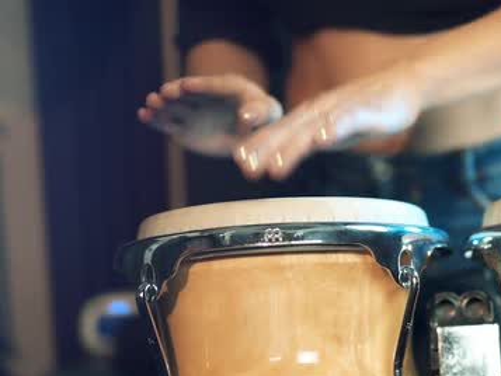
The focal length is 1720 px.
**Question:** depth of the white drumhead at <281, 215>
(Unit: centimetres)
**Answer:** 129.0 centimetres

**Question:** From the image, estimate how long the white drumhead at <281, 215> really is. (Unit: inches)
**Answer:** 8.3 inches

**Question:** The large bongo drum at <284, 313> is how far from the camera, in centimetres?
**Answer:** 129.5 centimetres

